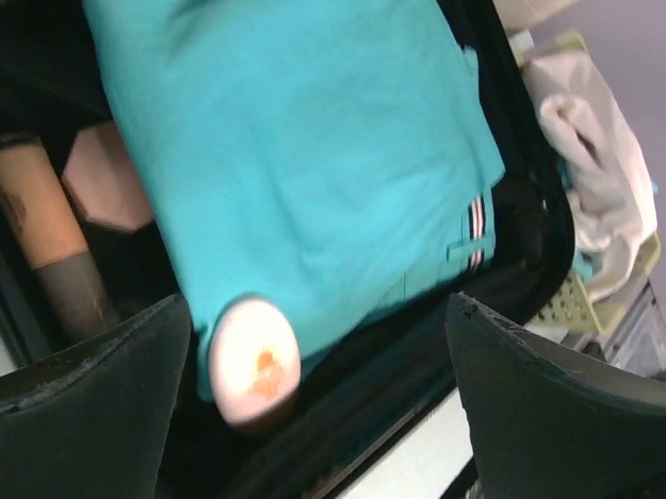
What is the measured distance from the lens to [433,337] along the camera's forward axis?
341 millimetres

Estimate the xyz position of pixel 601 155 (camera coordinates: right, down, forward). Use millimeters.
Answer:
(226, -79, 389)

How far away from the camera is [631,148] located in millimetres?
402

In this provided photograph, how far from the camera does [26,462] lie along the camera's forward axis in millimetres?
66

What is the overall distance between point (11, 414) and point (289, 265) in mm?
237

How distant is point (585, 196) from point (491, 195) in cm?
8.5

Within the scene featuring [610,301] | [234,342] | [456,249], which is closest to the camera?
[234,342]

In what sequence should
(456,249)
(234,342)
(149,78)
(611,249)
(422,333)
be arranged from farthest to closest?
1. (611,249)
2. (456,249)
3. (422,333)
4. (234,342)
5. (149,78)

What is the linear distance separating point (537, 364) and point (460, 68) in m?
0.333

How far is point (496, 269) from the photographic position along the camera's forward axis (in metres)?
0.407

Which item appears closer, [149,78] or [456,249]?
[149,78]

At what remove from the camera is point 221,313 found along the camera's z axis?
266 millimetres

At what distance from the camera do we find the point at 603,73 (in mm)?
660

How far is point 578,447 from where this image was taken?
73mm

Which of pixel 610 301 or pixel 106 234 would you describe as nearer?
pixel 106 234

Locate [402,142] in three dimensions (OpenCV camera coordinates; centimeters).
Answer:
(5.2, -8.2, 34.9)

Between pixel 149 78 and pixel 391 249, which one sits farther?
pixel 391 249

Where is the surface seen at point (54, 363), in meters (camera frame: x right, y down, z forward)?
(-0.055, 0.023, 0.088)

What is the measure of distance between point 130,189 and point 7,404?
22.5cm

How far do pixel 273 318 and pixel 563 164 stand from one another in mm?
300

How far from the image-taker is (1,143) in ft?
0.773

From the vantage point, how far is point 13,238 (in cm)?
23.9

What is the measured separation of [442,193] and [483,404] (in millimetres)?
273
